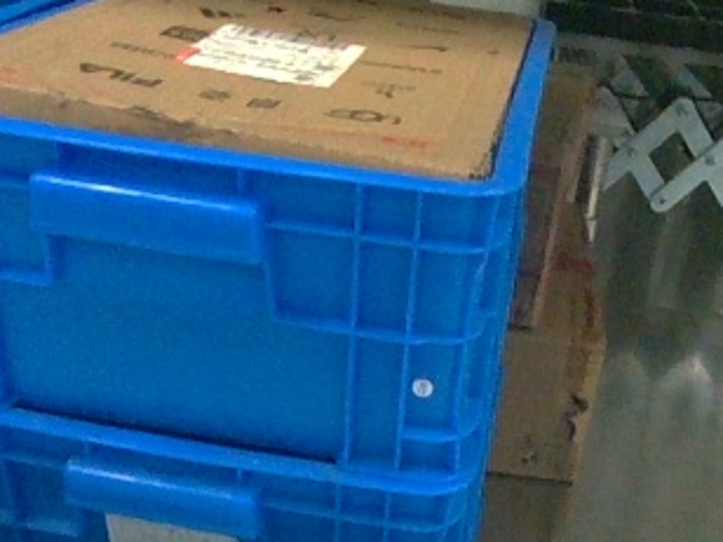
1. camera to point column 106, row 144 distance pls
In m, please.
Estimated at 0.42 m.
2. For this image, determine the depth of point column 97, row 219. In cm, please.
It's 43 cm away.
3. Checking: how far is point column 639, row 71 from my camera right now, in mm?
1369 mm from the camera.
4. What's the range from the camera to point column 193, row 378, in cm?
That's 48 cm.
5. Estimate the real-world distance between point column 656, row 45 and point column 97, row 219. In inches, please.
Straight line: 46 in.
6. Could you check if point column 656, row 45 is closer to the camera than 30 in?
No.
